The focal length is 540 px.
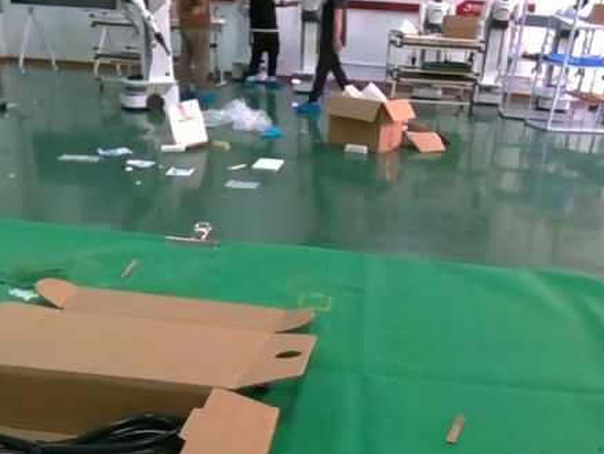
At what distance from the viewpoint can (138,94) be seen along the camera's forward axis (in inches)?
191.53

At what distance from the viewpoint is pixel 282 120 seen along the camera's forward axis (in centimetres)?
485.7

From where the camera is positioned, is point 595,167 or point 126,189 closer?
point 126,189

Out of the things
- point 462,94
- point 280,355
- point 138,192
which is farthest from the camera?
point 462,94

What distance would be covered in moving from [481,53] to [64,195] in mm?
3976

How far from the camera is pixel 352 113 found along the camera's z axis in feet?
13.54

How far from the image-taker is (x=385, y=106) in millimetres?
4034

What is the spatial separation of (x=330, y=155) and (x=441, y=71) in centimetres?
192.9

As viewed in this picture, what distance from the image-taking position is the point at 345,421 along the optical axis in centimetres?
43.5

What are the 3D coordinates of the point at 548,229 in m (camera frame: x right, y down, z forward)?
(1.345, 0.014, 2.878)

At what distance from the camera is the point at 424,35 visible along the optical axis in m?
5.20

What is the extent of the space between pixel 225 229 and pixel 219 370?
2365 millimetres

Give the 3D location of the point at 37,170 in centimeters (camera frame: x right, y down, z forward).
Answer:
(-162.3, -34.5, 343.2)

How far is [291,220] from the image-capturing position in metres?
2.92

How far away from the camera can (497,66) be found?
5.27 m

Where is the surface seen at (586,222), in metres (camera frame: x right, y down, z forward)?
(1.613, -0.025, 2.966)

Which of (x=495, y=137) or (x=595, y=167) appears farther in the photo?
(x=495, y=137)

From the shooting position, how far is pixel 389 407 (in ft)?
1.49

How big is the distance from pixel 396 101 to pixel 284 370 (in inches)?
156.80

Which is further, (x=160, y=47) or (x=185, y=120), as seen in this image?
(x=160, y=47)

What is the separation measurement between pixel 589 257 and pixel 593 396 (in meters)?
2.40

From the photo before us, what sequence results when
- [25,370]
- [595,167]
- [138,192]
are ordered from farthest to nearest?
[595,167] > [138,192] > [25,370]

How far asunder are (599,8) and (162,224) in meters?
3.98
